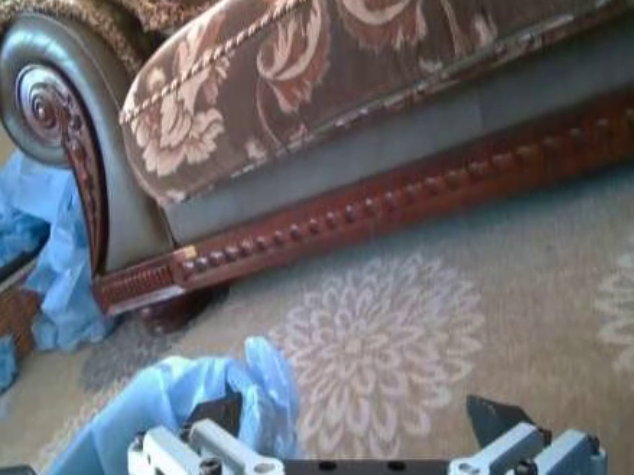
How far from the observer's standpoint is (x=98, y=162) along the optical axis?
101.9 centimetres

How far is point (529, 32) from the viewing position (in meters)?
0.647

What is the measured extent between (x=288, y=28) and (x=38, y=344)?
3.802ft

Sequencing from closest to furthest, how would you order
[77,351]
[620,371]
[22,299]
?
[620,371]
[77,351]
[22,299]

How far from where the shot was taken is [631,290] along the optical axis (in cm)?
65.0

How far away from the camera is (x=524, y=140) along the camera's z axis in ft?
2.566

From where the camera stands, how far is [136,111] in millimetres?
883

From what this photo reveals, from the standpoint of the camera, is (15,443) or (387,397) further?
(15,443)

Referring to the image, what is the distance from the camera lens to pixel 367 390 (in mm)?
736

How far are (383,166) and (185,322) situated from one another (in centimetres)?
60.1

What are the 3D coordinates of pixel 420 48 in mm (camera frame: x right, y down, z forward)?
(154, -209, 694)

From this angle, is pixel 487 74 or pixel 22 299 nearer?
pixel 487 74

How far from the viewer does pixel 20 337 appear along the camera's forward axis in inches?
57.53

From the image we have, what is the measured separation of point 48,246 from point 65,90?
1.738 feet

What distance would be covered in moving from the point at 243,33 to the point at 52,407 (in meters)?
0.845

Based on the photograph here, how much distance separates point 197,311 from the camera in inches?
47.15

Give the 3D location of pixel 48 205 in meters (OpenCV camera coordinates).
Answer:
(-0.805, -0.071, 1.422)

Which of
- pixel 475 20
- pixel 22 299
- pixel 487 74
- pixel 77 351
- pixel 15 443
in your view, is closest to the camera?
pixel 475 20

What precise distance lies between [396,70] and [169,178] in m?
0.448

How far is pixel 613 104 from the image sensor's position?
734 millimetres

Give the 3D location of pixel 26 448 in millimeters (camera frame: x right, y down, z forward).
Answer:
(-649, 354, 1048)

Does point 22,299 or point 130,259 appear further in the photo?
point 22,299

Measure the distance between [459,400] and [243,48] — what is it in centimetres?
53.4
